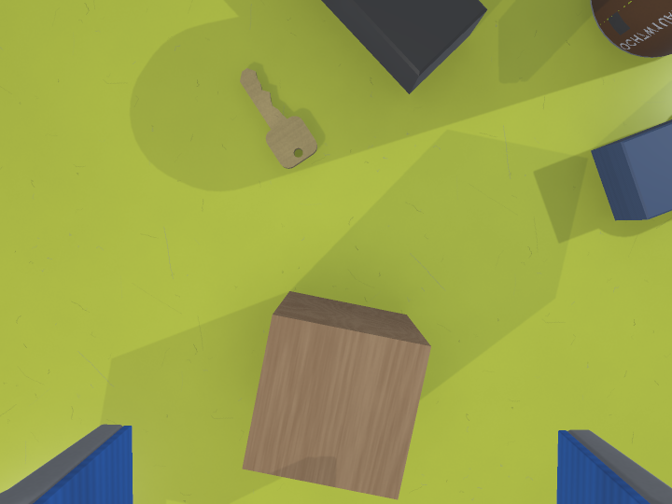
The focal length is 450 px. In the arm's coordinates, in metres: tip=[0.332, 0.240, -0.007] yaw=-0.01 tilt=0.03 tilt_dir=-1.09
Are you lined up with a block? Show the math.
Block: pixel (337, 395)
Spot straight below the gripper: (341, 402)
Offset right in the image ≈ -0.001 m
Offset up in the image ≈ 0.002 m
Image right, in the arm's axes = (cos(yaw), sin(yaw)) = (cos(-0.01), sin(-0.01)) = (1.000, -0.010)
Image up, in the arm's axes = (-sin(yaw), cos(yaw)) = (0.010, 1.000)
Move = offset right × image right + offset up × image up = -0.001 × (1.000, -0.010) + 0.002 × (0.010, 1.000) = (-0.001, 0.002) m
New position = tip + move = (0.332, 0.240) + (-0.001, 0.002) = (0.331, 0.242) m
Length of the move = √((-0.001)² + 0.002²) = 0.002 m
Lined up (within 0.02 m)? 0.002 < 0.02, so yes
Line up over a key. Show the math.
Key: pixel (280, 126)
Spot straight below the gripper: (341, 402)
Offset right in the image ≈ -0.026 m
Offset up in the image ≈ 0.100 m
Image right, in the arm's axes = (cos(yaw), sin(yaw)) = (cos(-0.01), sin(-0.01)) = (1.000, -0.010)
Image up, in the arm's axes = (-sin(yaw), cos(yaw)) = (0.010, 1.000)
Move = offset right × image right + offset up × image up = -0.026 × (1.000, -0.010) + 0.100 × (0.010, 1.000) = (-0.025, 0.100) m
New position = tip + move = (0.332, 0.240) + (-0.025, 0.100) = (0.307, 0.340) m
Length of the move = √((-0.025)² + 0.100²) = 0.103 m
Lined up to begin with (within 0.02 m)? 0.103 ≥ 0.02, so no
